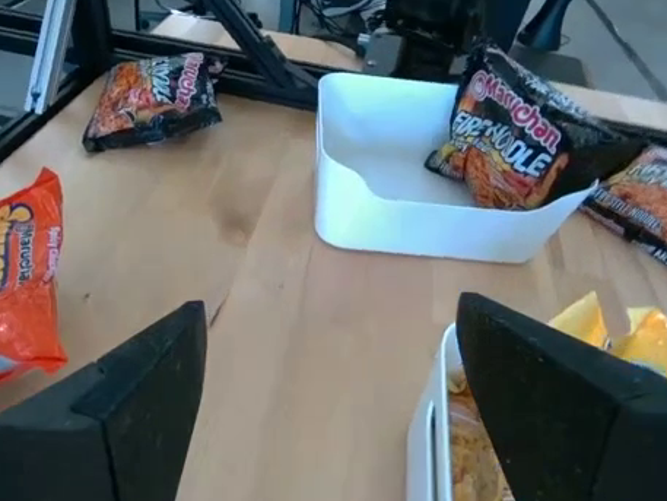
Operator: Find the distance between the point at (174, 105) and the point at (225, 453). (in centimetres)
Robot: roughly 30.4 centimeters
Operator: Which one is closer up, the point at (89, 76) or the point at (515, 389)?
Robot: the point at (515, 389)
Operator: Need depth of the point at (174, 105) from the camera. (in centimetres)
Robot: roughly 41.2 centimeters
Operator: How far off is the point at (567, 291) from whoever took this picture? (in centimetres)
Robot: roughly 38.1 centimeters
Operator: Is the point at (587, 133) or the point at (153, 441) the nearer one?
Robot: the point at (153, 441)
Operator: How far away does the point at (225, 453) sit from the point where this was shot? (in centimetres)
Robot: roughly 24.8 centimeters
